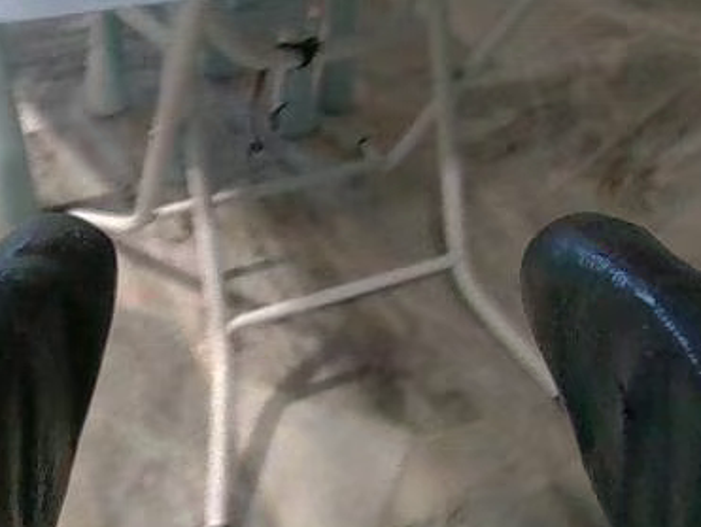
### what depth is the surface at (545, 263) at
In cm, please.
9.9 cm.

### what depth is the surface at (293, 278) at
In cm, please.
115.2 cm.

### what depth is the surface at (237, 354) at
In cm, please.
103.8 cm.

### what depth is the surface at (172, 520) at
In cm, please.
87.0 cm.

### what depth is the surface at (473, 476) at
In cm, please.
96.3 cm.

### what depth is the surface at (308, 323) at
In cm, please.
109.5 cm.

